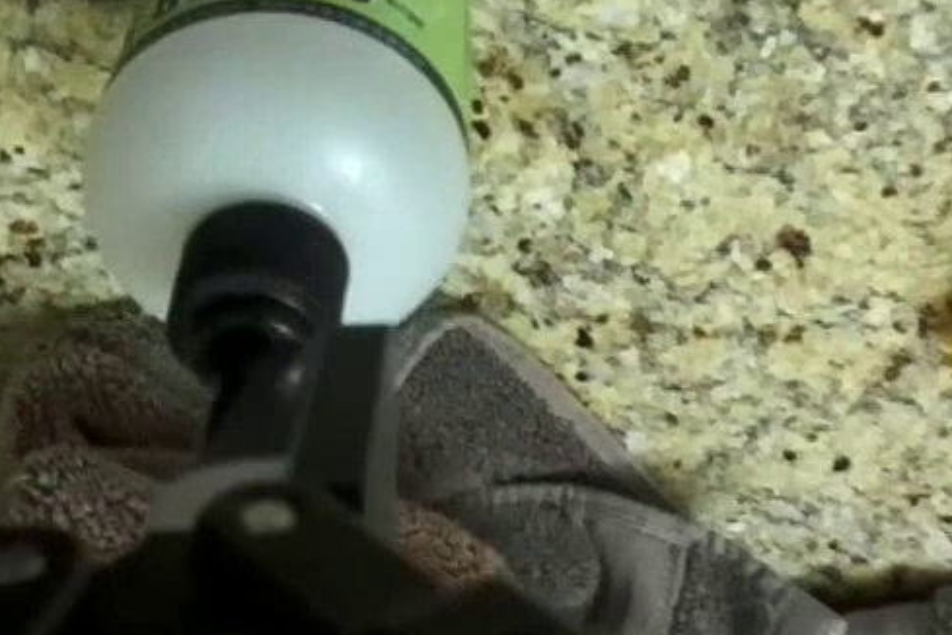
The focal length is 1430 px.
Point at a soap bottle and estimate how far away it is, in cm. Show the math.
Location: (285, 98)
Endpoints: (122, 56), (470, 73)
Span in pixels = sqrt((470 - 122)^2 + (73 - 56)^2) = 348 px
Physical span ≈ 6.1 cm
Distance from the camera = focal length * physical span / span in pixels = 1430 * 6.1 / 348 = 25.1 cm
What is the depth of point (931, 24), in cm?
35.8
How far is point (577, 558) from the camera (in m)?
0.434
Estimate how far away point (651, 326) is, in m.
0.417
